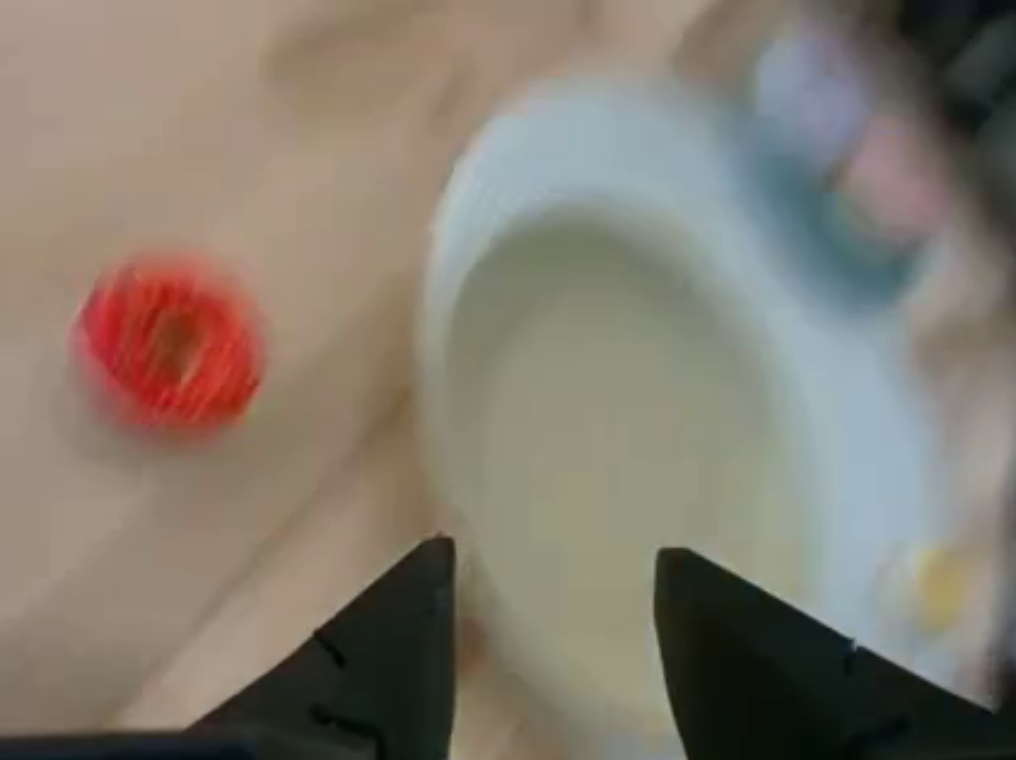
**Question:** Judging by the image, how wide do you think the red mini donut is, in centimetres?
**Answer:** 4.2 centimetres.

